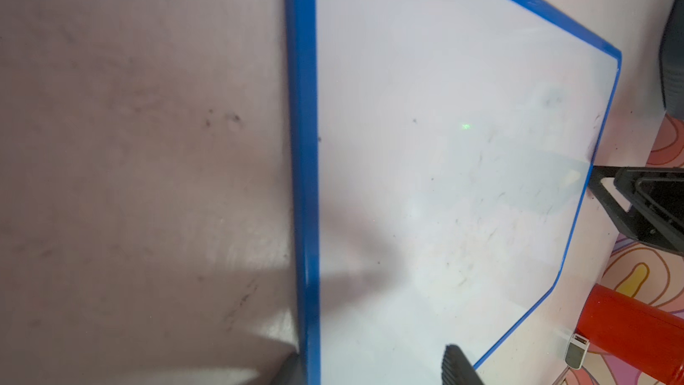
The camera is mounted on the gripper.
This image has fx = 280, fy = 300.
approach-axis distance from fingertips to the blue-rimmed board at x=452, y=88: 4.8 cm
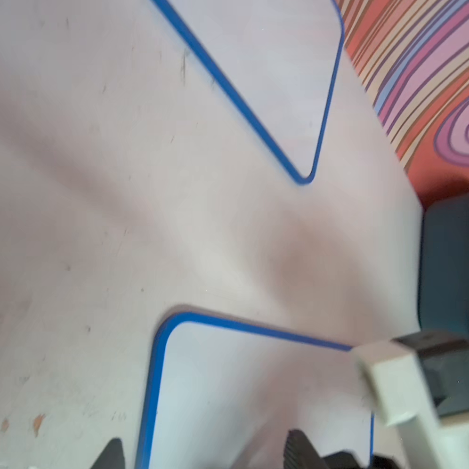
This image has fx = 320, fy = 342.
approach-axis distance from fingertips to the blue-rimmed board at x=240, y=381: 10.0 cm
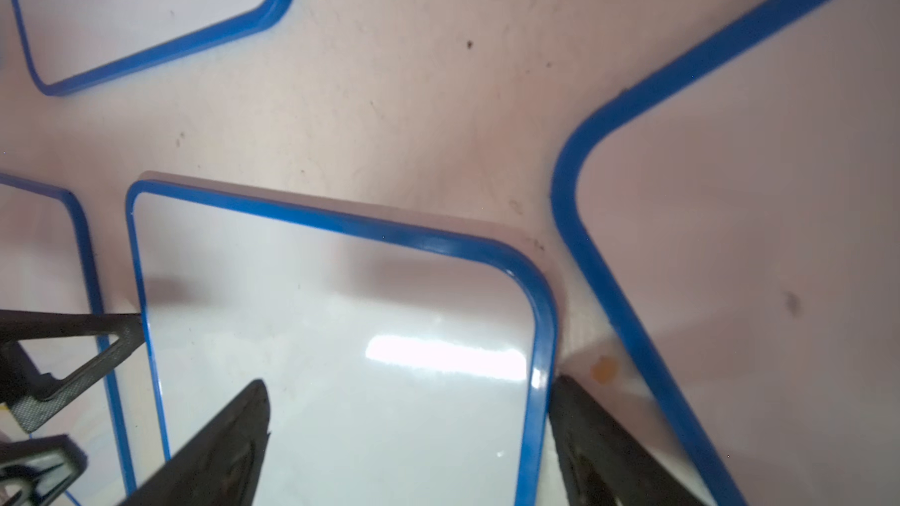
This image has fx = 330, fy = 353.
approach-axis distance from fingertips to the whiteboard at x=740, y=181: 0.7 cm
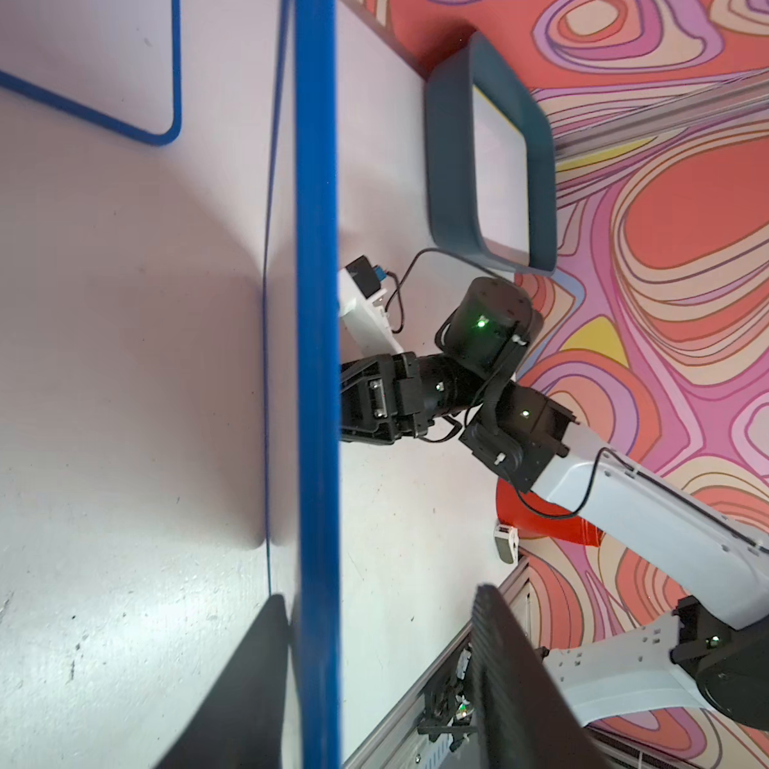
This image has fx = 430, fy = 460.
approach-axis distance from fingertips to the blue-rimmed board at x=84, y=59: 23.2 cm
